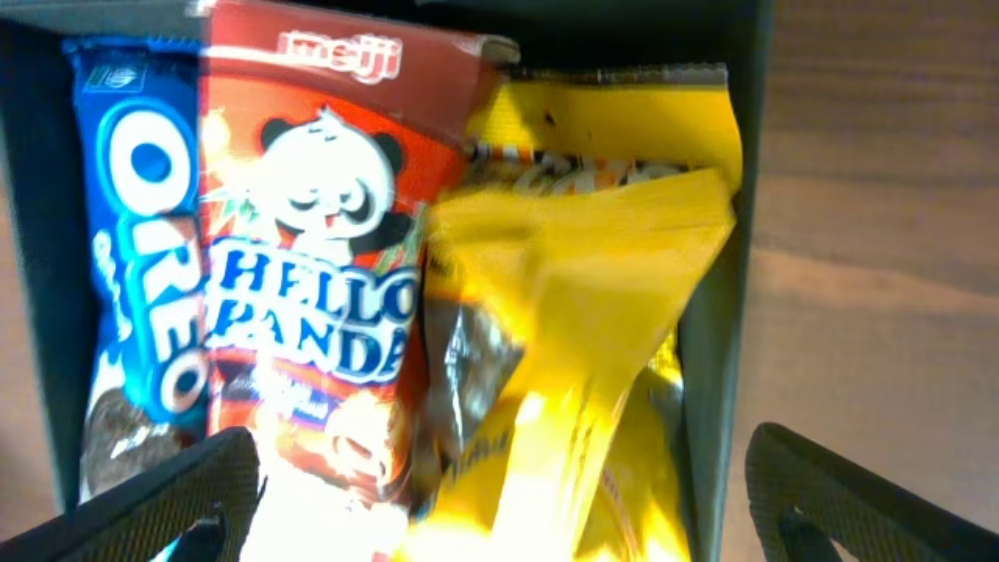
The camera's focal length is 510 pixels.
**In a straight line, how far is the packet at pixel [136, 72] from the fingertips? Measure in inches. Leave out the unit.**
5.3

